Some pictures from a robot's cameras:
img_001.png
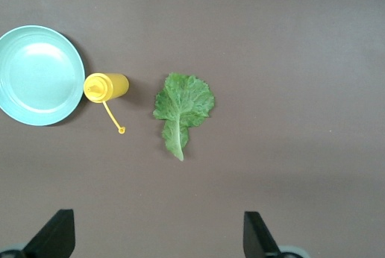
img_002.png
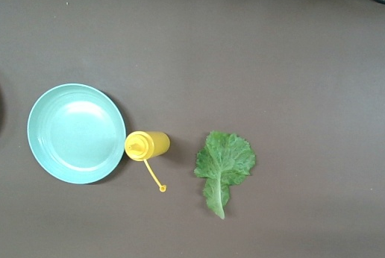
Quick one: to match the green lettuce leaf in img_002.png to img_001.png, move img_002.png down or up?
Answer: up
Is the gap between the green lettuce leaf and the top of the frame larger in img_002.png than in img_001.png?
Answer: yes
